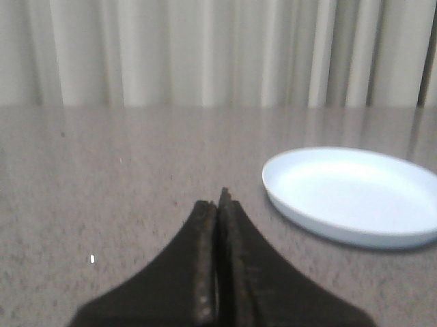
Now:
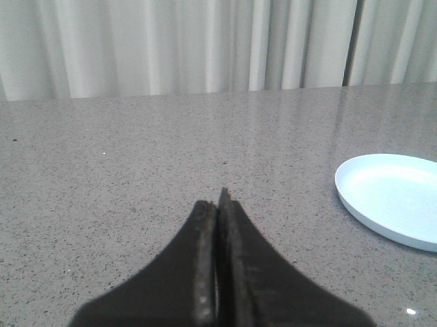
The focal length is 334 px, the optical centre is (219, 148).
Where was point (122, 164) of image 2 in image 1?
[167, 157]
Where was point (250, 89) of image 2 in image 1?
[310, 106]
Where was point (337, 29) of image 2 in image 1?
[412, 41]
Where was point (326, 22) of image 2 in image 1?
[399, 33]
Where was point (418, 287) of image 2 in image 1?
out of view
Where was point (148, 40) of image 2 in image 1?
[205, 47]
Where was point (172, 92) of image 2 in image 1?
[225, 104]
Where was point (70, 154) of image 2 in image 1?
[114, 147]
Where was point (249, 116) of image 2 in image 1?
[309, 125]
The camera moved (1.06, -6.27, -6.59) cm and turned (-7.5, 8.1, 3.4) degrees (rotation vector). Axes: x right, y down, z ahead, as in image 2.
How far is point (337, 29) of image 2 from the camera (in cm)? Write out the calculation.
Match in image 1: (412, 41)
Lens distortion: small
With the camera's turn undone = (412, 41) rotated by (7.5, -8.1, -3.4) degrees = (354, -10)
Shift in y = -10 − 29 = -39 px
Pixels from centre = -10 − 148 = -158 px
Depth = (focal length × move down − pixels from centre × move ahead) ÷ shift = (334 × (-6.27) − (-158) × (-6.59)) ÷ (-39) = (-2094.18 − 1041.22) ÷ (-39) = -3135.4 ÷ (-39) = 80.4 cm
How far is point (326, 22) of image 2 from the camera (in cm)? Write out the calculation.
Match in image 1: (399, 33)
Lens distortion: small
With the camera's turn undone = (399, 33) rotated by (7.5, -8.1, -3.4) degrees = (342, -19)
Shift in y = -19 − 22 = -41 px
Pixels from centre = -19 − 148 = -167 px
Depth = (focal length × move down − pixels from centre × move ahead) ÷ shift = (334 × (-6.27) − (-167) × (-6.59)) ÷ (-41) = (-2094.18 − 1100.53) ÷ (-41) = -3194.71 ÷ (-41) = 77.9 cm
